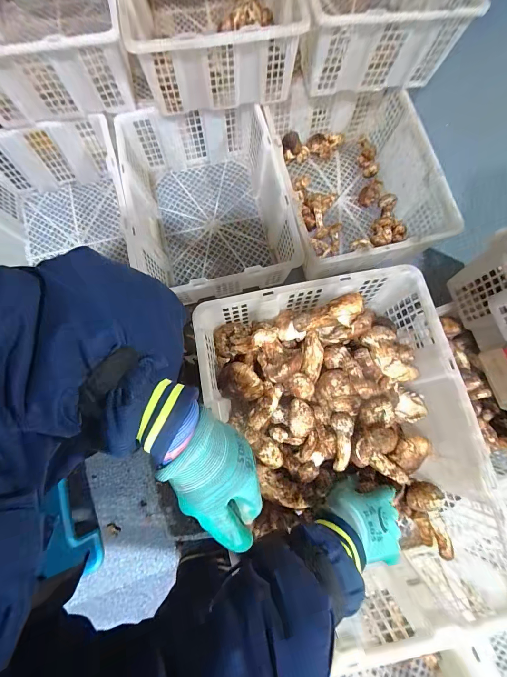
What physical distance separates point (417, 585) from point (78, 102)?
106.8cm

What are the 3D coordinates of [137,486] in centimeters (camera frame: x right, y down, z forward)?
(-26.1, 33.4, 68.8)

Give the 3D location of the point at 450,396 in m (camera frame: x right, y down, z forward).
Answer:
(0.290, 0.085, 0.450)

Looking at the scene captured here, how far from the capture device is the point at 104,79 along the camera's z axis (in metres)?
0.621

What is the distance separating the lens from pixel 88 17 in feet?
2.395

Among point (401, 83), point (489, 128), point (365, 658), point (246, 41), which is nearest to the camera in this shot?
point (365, 658)

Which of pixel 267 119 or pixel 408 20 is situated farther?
pixel 267 119

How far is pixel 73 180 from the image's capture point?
83.4 centimetres

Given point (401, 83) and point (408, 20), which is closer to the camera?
point (408, 20)

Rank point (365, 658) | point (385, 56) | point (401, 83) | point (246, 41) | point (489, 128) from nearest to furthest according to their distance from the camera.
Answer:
point (365, 658)
point (246, 41)
point (385, 56)
point (401, 83)
point (489, 128)

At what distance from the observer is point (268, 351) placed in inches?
18.62

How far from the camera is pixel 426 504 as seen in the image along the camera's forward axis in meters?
0.466

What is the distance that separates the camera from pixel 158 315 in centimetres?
40.6

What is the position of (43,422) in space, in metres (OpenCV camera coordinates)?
(-0.165, 0.066, 0.239)

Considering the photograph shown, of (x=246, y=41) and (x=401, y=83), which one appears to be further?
(x=401, y=83)

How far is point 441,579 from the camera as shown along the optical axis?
17.48 inches

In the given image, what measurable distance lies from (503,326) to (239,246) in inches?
23.43

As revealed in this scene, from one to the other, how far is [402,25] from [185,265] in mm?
652

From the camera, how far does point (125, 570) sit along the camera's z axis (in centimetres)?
65.9

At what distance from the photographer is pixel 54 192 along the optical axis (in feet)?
2.724

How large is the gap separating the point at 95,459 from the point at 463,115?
136.9 cm

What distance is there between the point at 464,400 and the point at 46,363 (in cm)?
49.7

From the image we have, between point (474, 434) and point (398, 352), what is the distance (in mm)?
145
